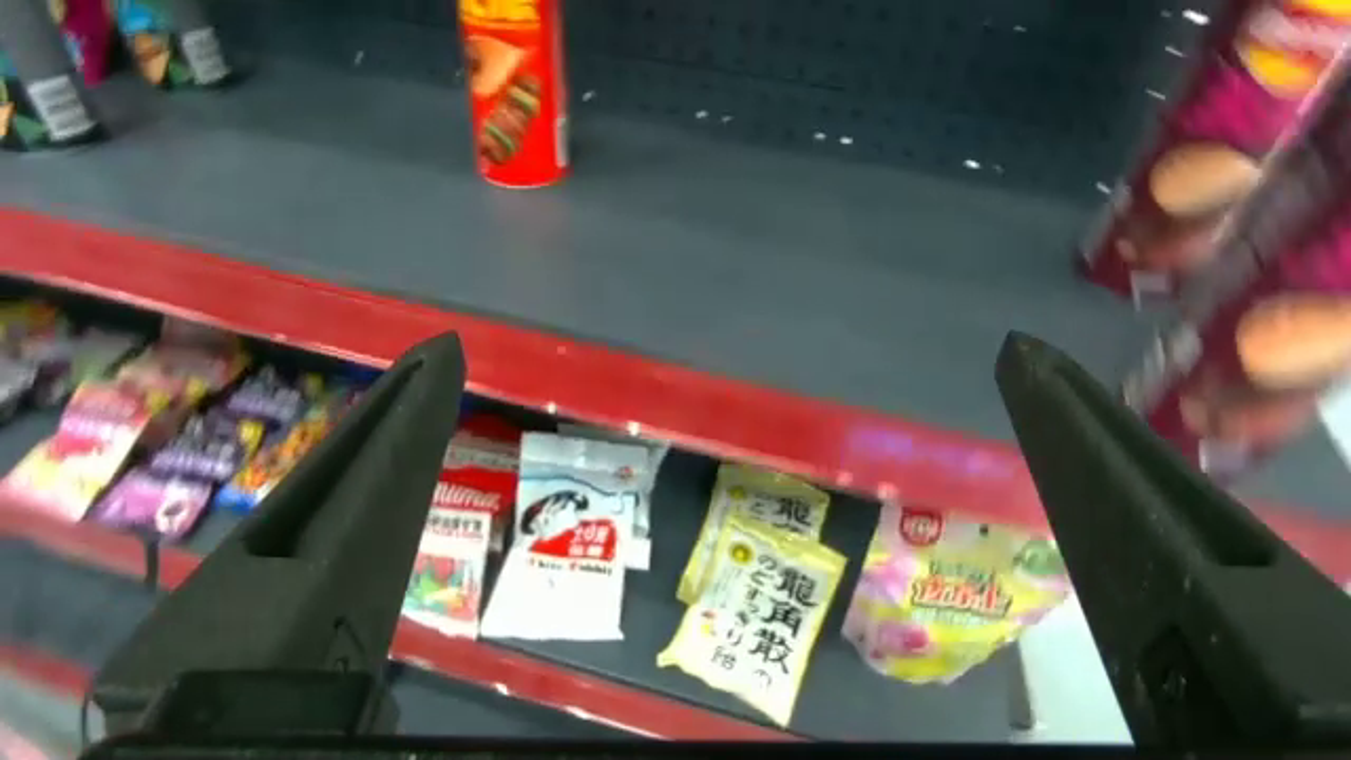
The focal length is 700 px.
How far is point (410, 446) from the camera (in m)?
0.101
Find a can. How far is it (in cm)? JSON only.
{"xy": [528, 129], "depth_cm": 46.1}
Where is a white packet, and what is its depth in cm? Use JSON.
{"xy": [583, 484], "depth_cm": 75.3}
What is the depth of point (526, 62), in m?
0.430
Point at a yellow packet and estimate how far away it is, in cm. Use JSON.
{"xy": [752, 621], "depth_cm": 68.6}
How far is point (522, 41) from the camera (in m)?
0.420
